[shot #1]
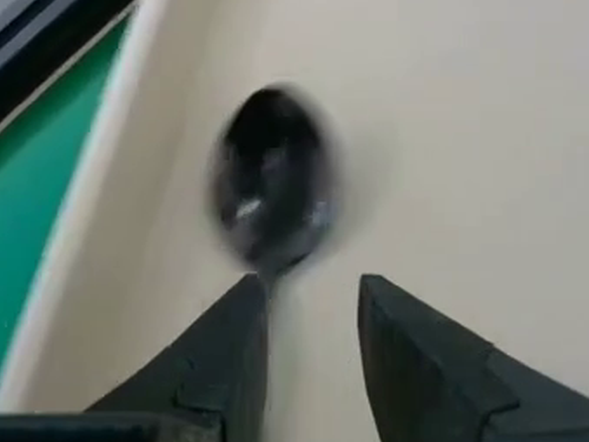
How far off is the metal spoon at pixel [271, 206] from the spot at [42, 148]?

90 mm

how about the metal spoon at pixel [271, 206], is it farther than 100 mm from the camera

yes

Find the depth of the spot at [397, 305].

91 mm

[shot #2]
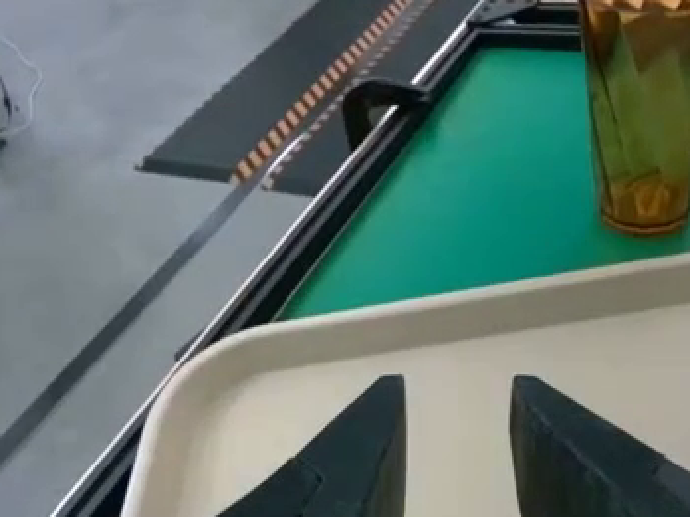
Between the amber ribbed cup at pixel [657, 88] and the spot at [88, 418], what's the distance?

1588 mm

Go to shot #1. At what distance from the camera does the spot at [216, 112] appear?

197 mm

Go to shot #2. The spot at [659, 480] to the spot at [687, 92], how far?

319 mm

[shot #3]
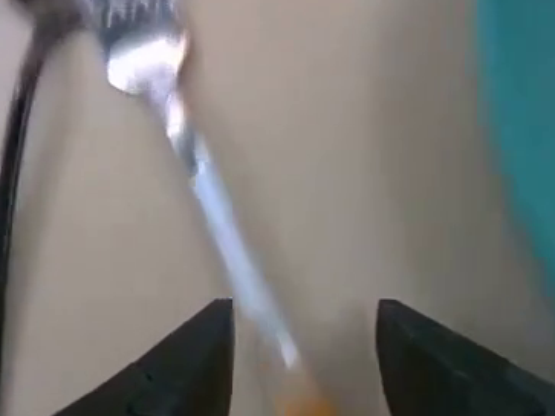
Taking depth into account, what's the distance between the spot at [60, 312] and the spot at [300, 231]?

64 mm

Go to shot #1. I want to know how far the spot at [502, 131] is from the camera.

187 mm

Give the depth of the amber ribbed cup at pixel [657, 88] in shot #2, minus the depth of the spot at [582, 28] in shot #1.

132 mm

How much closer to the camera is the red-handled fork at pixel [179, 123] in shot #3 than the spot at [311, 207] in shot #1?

36 mm

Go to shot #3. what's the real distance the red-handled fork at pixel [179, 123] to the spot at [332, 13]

55 mm

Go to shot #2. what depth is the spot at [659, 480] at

65 mm

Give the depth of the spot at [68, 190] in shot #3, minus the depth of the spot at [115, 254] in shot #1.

-44 mm

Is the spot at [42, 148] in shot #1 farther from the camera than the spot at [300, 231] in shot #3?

yes

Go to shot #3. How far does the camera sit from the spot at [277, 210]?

129 mm

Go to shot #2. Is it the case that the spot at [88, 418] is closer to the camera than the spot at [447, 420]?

no

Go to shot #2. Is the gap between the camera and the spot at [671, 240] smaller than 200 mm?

no

